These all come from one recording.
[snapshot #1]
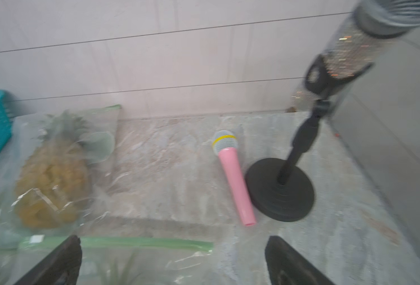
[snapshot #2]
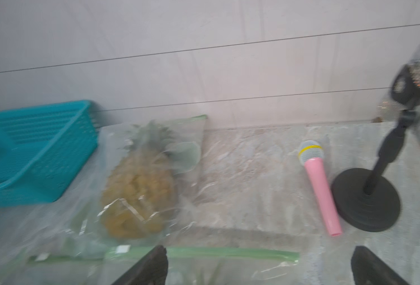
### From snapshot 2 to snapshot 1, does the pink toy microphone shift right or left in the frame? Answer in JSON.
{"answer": "left"}

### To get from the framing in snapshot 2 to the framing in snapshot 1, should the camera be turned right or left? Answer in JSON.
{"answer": "right"}

